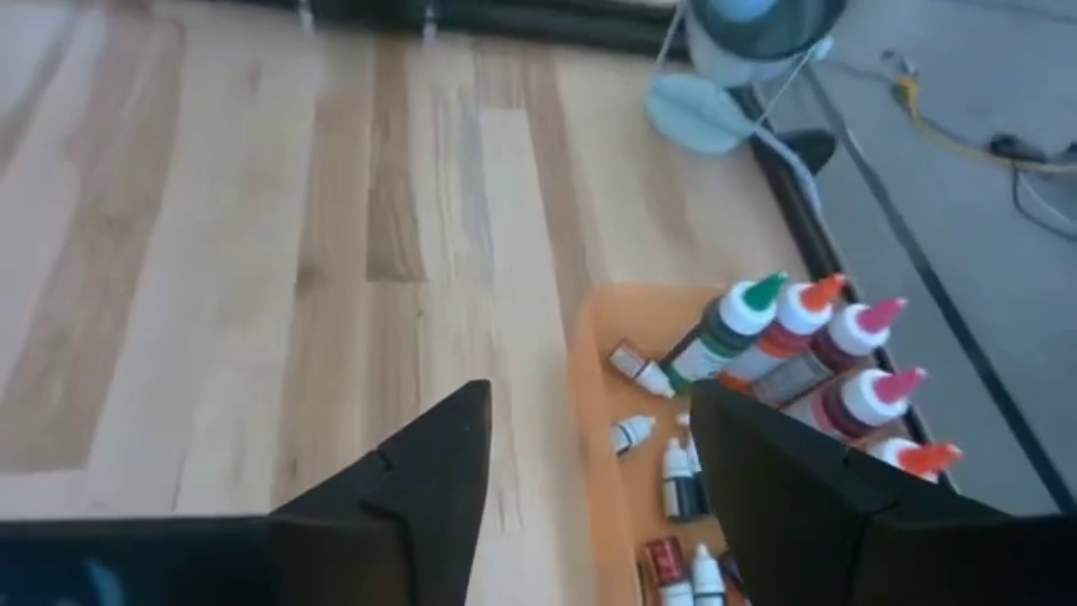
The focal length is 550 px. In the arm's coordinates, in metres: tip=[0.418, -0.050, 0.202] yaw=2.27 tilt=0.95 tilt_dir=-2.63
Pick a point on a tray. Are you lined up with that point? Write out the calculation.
Tray: at (593, 421)
Going straight down, the gripper lands at: (455, 556)
Offset right in the image: about 0.065 m
Offset up in the image: about 0.067 m
Image right, in the arm's axes = (cos(yaw), sin(yaw)) = (cos(2.27), sin(2.27)) = (-0.644, 0.765)
Image up, in the arm's axes = (-sin(yaw), cos(yaw)) = (-0.765, -0.644)
Move = offset right * image right + offset up * image up = 0.065 * (-0.644, 0.765) + 0.067 * (-0.765, -0.644) = (-0.093, 0.007) m
Goal = tip + move = (0.418, -0.050) + (-0.093, 0.007) = (0.325, -0.043) m
Length of the move = sqrt((-0.093)^2 + 0.007^2) = 0.093 m
Lined up (within 0.02 m)? 0.093 >= 0.02, so no
